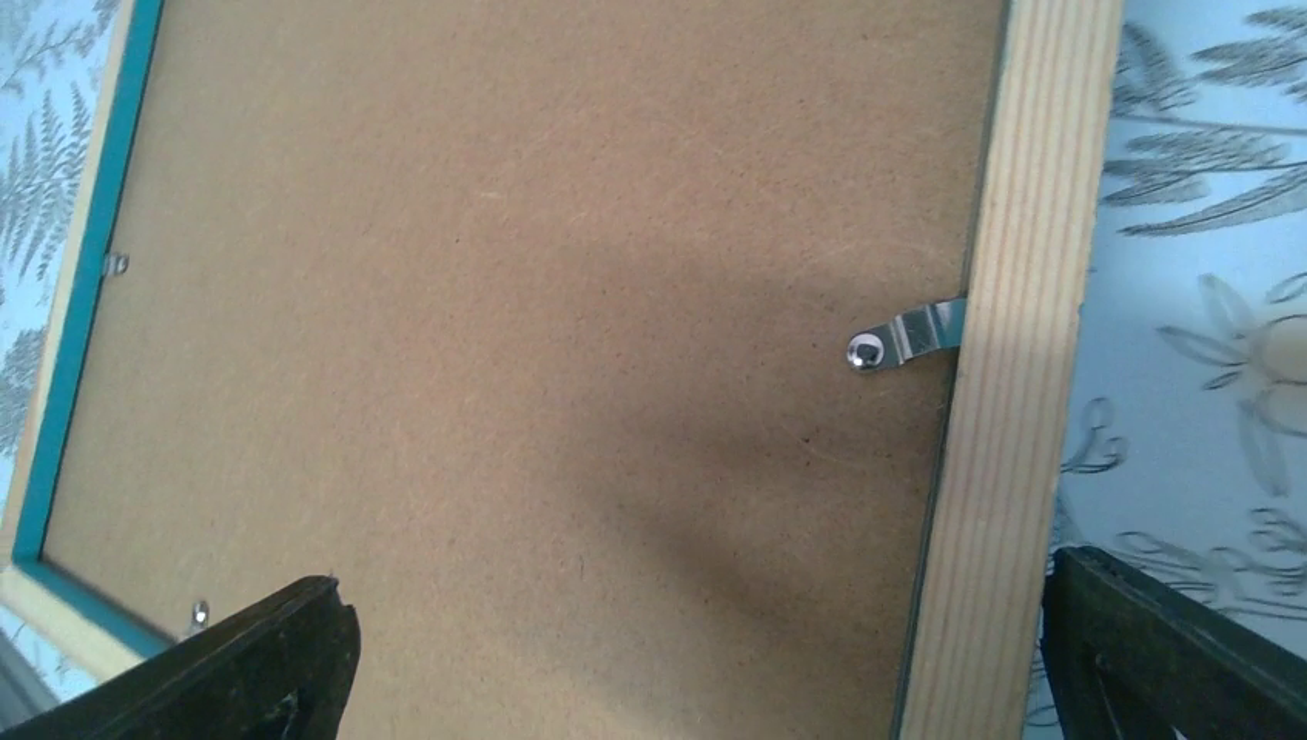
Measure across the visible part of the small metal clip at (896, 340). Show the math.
Actual size ~ 2.0 cm
Endpoints: (846, 357), (963, 319)
Size in the image = sqrt((963 - 846)**2 + (357 - 319)**2) = 123 px
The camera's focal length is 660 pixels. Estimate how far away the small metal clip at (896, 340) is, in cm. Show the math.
Distance = focal length * actual size / size in the image = 660 * 2.0 / 123 = 10.7 cm
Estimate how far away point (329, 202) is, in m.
0.20
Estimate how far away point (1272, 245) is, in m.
0.10
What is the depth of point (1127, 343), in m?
0.10
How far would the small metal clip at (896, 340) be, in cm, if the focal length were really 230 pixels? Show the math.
Distance = focal length * actual size / size in the image = 230 * 2.0 / 123 = 3.7 cm
